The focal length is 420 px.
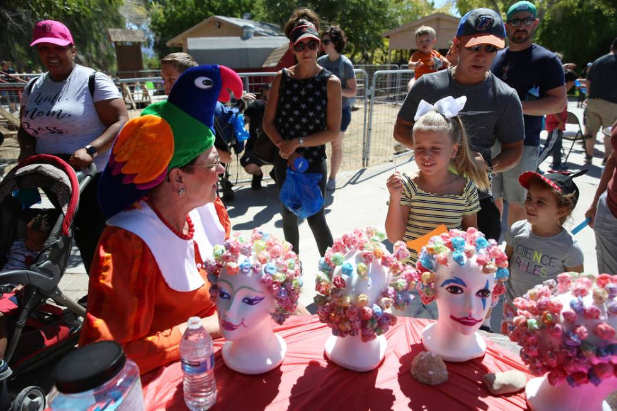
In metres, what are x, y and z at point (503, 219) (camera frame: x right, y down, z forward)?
(2.34, 0.17, 4.98)

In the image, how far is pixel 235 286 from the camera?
50.4 inches

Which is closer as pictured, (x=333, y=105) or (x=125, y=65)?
(x=333, y=105)

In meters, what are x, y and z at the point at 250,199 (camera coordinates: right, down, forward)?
(-0.81, -0.09, 5.86)

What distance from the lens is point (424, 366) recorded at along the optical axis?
139 centimetres

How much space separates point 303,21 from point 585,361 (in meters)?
2.72

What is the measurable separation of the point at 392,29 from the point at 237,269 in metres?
29.5

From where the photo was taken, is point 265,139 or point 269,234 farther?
point 265,139

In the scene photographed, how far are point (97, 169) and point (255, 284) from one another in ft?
7.53

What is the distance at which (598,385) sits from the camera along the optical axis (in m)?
1.12

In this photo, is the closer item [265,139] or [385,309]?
[385,309]

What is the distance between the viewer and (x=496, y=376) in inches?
54.2

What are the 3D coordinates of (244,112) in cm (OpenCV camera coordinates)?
(-86, -125, 561)

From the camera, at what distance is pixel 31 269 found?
2221mm

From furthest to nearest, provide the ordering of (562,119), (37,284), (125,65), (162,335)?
1. (125,65)
2. (562,119)
3. (37,284)
4. (162,335)

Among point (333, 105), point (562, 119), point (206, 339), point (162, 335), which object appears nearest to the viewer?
point (206, 339)

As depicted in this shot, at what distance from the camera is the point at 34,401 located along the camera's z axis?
2061 mm

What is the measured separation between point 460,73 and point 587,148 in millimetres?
6167

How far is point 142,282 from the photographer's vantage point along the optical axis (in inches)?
57.9

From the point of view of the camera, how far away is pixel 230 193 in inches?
224

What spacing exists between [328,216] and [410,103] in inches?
104

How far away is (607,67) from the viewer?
6.36 metres

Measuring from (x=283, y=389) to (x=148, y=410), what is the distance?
1.37 feet
